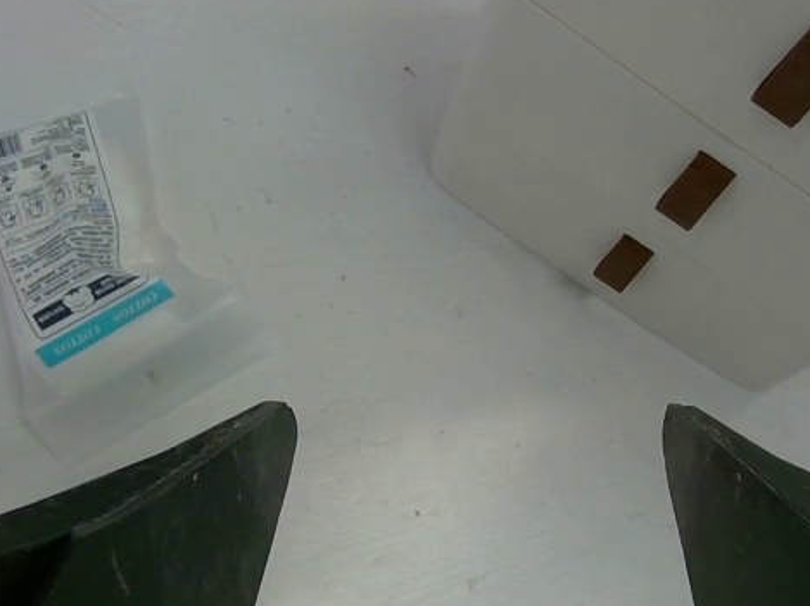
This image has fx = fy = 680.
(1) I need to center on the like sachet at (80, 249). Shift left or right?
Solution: Left, I think.
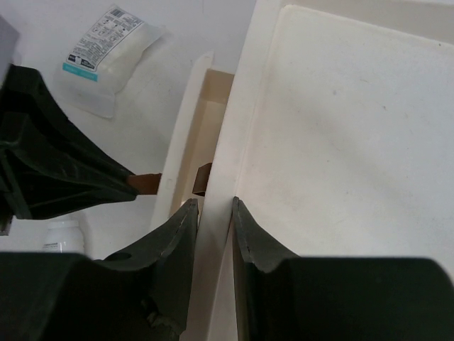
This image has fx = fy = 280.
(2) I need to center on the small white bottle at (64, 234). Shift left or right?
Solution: Left, I think.
